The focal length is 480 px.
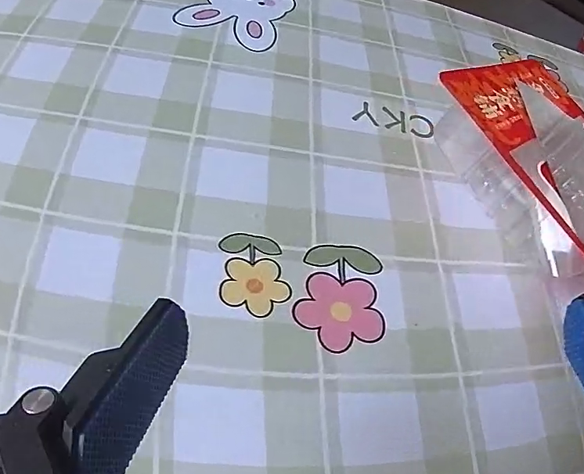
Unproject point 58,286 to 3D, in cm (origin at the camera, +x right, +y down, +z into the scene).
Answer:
(-10.1, 2.4, 19.0)

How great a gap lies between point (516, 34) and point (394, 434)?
1.312ft

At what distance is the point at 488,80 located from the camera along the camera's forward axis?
10.23 inches

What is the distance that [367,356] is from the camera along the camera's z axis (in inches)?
8.07

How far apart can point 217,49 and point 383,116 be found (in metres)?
0.116

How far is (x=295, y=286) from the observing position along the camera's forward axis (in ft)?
0.709

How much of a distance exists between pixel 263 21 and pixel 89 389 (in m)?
0.296

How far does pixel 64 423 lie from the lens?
7.5 cm

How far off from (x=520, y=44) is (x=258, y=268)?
35.0 centimetres

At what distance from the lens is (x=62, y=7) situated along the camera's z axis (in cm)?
28.1

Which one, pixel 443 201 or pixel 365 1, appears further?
pixel 365 1

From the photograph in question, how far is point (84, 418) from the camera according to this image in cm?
7.7

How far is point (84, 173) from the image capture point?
0.727ft

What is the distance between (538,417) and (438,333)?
6.8 centimetres

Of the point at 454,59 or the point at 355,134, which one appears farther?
the point at 454,59

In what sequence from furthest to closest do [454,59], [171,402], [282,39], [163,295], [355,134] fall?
1. [454,59]
2. [282,39]
3. [355,134]
4. [163,295]
5. [171,402]

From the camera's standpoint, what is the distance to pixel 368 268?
22.9 cm

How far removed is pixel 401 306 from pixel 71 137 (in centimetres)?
18.6

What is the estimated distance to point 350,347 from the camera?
206 mm

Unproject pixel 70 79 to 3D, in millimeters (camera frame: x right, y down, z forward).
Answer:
(-133, -85, 250)

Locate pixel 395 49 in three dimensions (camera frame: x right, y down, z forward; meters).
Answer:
(0.076, -0.140, 0.336)

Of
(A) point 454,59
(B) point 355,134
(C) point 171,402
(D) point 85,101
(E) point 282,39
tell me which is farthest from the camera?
(A) point 454,59

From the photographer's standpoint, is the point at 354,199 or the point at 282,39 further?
the point at 282,39
